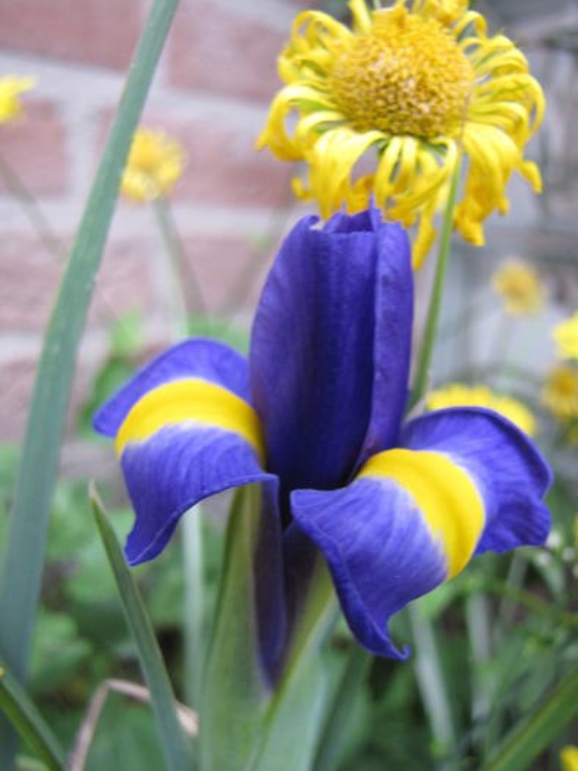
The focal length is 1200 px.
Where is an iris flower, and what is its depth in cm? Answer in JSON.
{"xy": [329, 438], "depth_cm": 25.1}
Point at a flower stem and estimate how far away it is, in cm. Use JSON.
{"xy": [436, 295], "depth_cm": 24.6}
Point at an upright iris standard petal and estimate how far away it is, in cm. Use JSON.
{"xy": [332, 348], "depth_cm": 24.1}
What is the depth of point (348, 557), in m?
0.213
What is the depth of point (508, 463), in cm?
23.7
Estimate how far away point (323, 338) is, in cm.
24.1
